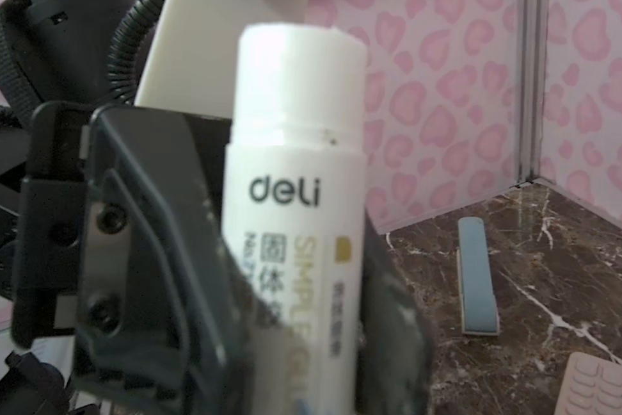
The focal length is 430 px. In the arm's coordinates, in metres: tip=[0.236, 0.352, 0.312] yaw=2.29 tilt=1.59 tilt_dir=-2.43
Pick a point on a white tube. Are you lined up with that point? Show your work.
White tube: at (294, 170)
Where the gripper would land if it went straight down: (326, 395)
Offset right in the image: about 0.003 m
Offset up in the image: about -0.005 m (as if seen from straight overhead; perspective puts the point's pixel above the landing spot)
Image right, in the arm's axes = (cos(yaw), sin(yaw)) = (cos(2.29), sin(2.29)) = (-0.659, 0.752)
Image up, in the arm's axes = (-sin(yaw), cos(yaw)) = (-0.752, -0.659)
Move = offset right * image right + offset up * image up = 0.003 * (-0.659, 0.752) + (-0.005) * (-0.752, -0.659) = (0.002, 0.006) m
New position = tip + move = (0.236, 0.352) + (0.002, 0.006) = (0.238, 0.358) m
Distance to move = sqrt(0.002^2 + 0.006^2) = 0.006 m
Lined up (within 0.02 m)? 0.006 < 0.02, so yes
